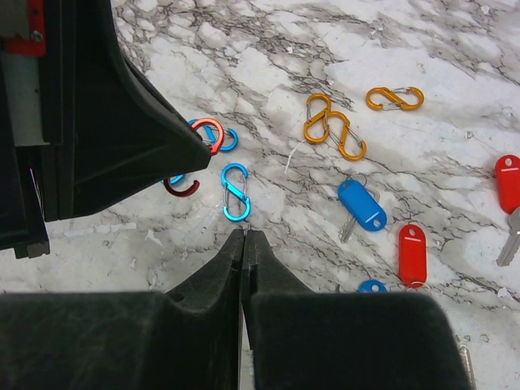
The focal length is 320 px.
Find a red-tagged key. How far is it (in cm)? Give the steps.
Location: (412, 237)
Opposite edges: (412, 224), (412, 287)
Apparent size = 287 - 224 = 63 px
Physical size: about 4.8 cm
Distance from the camera = focal length * physical size / apparent size = 320 * 4.8 / 63 = 24.4 cm
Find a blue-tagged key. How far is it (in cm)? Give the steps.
Location: (354, 197)
Opposite edges: (343, 182), (381, 228)
Apparent size = sqrt((381 - 343)^2 + (228 - 182)^2) = 60 px
Physical size: about 4.8 cm
Distance from the camera = focal length * physical size / apparent size = 320 * 4.8 / 60 = 25.6 cm
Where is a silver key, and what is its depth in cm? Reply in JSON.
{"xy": [508, 253], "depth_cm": 24.3}
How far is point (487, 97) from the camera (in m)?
0.290
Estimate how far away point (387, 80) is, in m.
0.302
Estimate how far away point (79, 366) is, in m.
0.029
